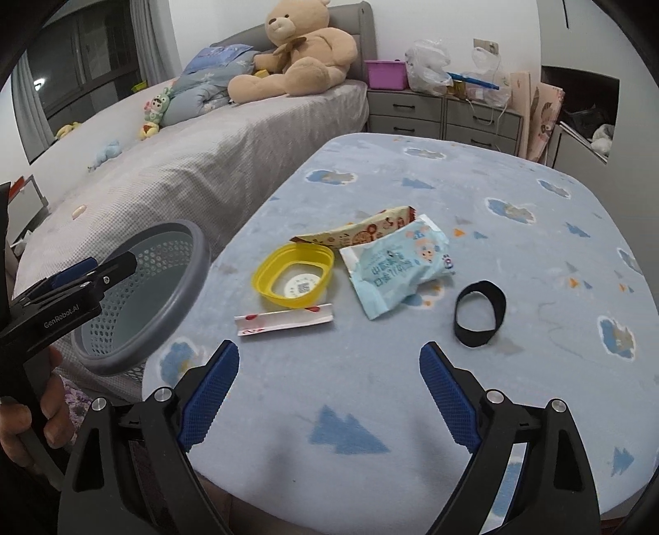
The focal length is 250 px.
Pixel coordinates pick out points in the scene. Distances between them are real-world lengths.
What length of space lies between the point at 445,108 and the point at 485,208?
1214 mm

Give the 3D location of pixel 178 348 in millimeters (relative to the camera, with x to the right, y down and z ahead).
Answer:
(-148, 71, 207)

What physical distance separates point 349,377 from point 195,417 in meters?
0.132

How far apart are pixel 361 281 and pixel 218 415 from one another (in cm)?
16.8

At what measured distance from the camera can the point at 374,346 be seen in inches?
7.67

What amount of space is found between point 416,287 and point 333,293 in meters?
0.077

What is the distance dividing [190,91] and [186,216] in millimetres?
1297

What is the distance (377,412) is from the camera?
15.9 cm

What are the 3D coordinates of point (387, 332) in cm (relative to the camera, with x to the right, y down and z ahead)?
(4.8, 4.7, 20.2)

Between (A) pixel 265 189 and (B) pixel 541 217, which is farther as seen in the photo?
(A) pixel 265 189

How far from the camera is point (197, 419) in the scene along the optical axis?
6.6 centimetres

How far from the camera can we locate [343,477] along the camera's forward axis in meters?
0.129

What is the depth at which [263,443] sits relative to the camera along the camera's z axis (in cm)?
14.8

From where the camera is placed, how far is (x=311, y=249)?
9.85 inches

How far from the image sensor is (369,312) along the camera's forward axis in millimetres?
212

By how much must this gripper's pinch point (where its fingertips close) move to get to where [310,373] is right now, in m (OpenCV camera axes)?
(-0.016, 0.039, 0.056)

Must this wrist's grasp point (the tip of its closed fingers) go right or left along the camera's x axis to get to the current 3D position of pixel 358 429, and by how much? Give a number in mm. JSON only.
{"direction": "right", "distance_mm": 19}

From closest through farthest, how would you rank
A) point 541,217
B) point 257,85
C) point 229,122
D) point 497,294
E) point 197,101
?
point 497,294
point 541,217
point 229,122
point 257,85
point 197,101

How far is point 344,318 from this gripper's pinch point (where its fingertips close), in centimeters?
8.7

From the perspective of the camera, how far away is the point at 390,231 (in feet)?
0.804

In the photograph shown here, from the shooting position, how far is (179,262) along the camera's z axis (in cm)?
39.4

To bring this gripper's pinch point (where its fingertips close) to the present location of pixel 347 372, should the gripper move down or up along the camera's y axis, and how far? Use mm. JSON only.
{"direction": "down", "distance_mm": 37}

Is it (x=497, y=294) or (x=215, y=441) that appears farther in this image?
(x=497, y=294)

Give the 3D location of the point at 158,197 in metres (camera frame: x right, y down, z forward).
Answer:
(-0.353, -0.162, 0.417)

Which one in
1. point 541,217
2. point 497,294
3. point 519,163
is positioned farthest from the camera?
point 519,163

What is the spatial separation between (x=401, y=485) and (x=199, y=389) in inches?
5.63
